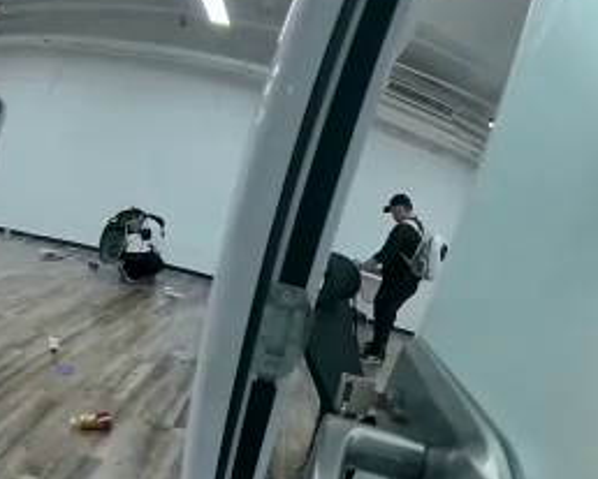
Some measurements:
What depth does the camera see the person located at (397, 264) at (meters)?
3.038 m
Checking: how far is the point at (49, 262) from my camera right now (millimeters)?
3649 mm
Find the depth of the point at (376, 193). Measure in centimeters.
411.6 cm
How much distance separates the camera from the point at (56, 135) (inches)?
172.6 in
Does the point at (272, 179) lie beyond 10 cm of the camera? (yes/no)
yes
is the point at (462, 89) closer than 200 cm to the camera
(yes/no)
no
